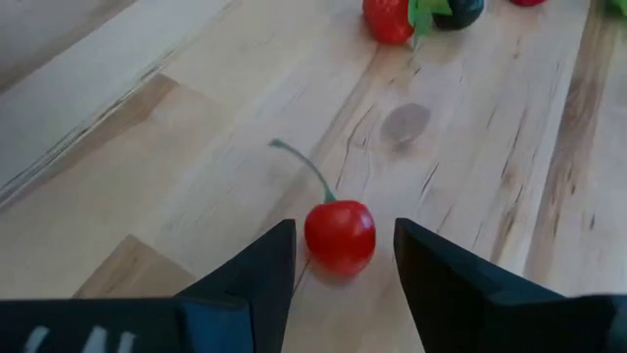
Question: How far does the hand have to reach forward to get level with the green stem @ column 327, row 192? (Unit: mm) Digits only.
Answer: 18

